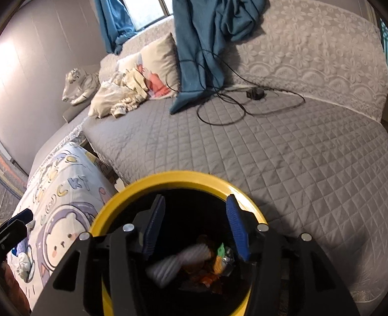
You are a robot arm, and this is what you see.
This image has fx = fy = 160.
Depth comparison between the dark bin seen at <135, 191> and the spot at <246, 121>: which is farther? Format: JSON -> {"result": "spot at <246, 121>"}
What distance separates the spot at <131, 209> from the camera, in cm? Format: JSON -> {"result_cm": 24.7}
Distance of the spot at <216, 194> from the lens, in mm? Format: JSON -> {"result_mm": 227}
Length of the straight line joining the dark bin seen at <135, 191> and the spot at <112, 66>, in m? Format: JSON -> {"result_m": 1.780}
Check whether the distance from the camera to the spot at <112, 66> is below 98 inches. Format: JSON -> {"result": true}
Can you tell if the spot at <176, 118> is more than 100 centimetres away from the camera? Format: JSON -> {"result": false}
